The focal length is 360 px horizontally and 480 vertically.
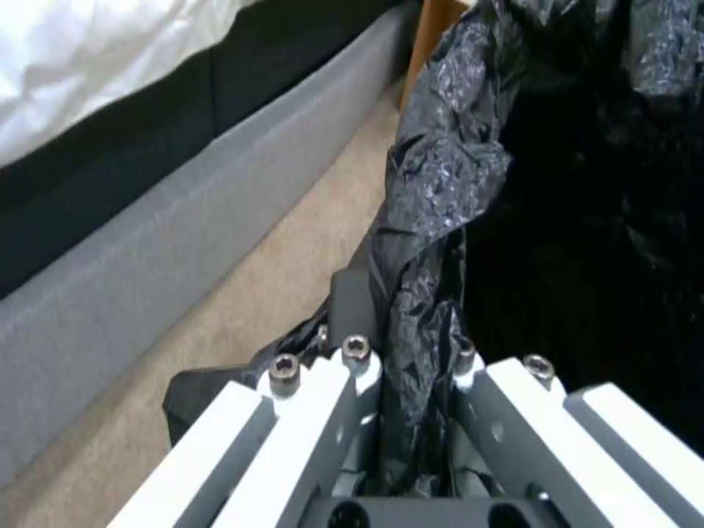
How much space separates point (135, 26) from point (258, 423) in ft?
1.048

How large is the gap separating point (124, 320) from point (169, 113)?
0.206 meters

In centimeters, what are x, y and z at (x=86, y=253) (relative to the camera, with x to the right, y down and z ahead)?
(-29.1, -0.8, 38.5)

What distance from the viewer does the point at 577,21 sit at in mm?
159

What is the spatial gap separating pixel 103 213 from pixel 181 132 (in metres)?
0.122

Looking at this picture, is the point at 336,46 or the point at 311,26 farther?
the point at 336,46

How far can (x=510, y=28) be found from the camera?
0.499 ft

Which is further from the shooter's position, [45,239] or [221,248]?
[221,248]

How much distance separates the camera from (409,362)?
9.6cm

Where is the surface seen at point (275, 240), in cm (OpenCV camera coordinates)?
(-15.2, -3.2, 70.5)

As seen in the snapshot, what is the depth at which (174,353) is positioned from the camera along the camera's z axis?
0.540 metres

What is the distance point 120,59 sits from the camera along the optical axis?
0.976ft

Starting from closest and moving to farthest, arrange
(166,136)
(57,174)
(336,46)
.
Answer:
(57,174)
(166,136)
(336,46)

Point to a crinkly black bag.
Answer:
[441,169]

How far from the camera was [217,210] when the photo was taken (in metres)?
0.540

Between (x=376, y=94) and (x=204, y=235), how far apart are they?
651 mm

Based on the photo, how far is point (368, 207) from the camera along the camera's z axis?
0.818 m

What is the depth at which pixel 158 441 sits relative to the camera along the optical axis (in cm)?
47.1
